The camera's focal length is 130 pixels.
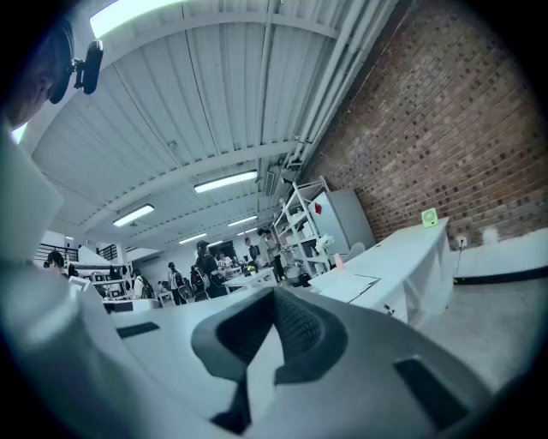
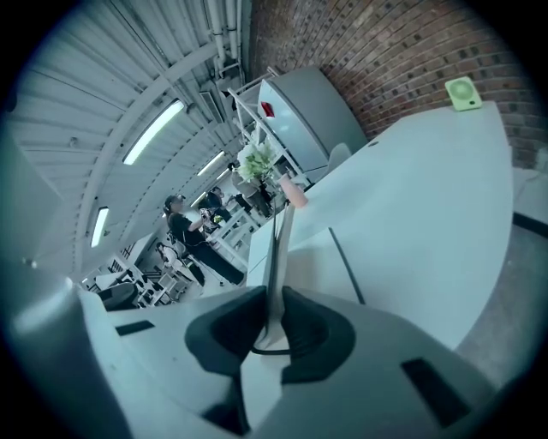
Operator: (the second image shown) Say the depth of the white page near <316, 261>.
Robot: 0.2 metres
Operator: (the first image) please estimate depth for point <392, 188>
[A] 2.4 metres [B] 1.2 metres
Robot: B
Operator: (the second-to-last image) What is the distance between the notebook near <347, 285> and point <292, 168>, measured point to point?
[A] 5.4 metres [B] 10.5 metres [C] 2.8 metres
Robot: C
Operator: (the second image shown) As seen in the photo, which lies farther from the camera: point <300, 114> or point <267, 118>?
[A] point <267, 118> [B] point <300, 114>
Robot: A
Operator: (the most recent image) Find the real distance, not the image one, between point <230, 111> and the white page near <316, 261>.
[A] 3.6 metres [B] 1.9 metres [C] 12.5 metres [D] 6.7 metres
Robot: A
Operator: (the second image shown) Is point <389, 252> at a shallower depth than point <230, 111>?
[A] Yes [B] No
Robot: A
